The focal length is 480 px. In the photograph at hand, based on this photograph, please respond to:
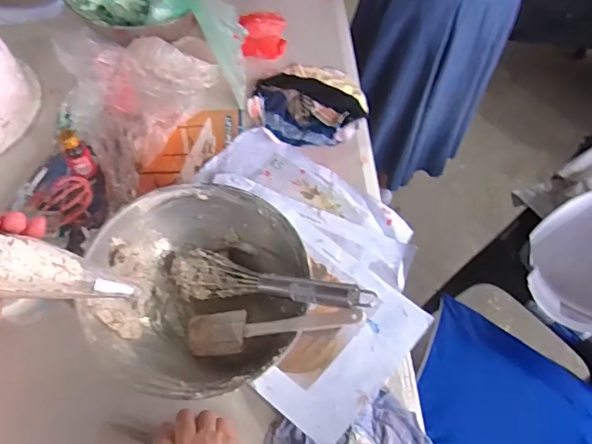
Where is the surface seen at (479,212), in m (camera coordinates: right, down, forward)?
(0.581, -0.031, 1.524)

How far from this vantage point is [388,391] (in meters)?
0.549

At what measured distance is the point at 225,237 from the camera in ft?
2.004

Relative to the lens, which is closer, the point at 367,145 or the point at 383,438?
the point at 383,438

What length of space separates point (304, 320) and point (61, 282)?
0.238 meters

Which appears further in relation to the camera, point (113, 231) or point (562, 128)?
point (562, 128)

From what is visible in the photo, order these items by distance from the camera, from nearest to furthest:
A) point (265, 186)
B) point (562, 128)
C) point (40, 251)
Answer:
1. point (40, 251)
2. point (265, 186)
3. point (562, 128)

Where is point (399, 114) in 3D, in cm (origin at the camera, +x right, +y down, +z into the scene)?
(22.0, -22.8, 102.3)

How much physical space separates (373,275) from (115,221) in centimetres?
31.8

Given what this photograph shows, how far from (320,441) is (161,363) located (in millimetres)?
194

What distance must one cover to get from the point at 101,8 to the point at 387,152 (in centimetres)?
64.0

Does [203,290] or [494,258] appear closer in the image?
[203,290]

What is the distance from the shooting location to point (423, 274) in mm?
1414

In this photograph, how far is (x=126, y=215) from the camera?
55.0 cm

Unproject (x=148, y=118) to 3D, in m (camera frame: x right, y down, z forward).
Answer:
(-0.211, -0.148, 0.691)

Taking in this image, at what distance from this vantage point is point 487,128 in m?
1.485

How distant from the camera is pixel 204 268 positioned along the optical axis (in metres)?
0.588

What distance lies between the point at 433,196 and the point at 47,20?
3.743ft

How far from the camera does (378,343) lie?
1.852 feet

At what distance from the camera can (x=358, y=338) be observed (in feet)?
1.865

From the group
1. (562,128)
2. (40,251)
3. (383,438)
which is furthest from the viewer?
(562,128)

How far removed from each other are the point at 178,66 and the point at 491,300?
1.109m

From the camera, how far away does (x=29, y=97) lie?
727 mm
